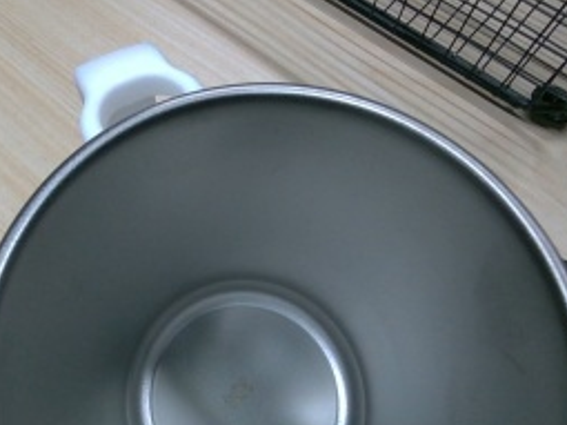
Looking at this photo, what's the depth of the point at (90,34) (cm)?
21.8cm
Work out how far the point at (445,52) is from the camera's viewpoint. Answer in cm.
22.7cm
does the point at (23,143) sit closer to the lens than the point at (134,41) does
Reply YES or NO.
YES
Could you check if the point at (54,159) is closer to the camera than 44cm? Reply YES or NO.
YES
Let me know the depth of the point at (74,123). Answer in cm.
19.7cm
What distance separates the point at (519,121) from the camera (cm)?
22.2cm
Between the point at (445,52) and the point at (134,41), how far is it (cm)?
14.0cm
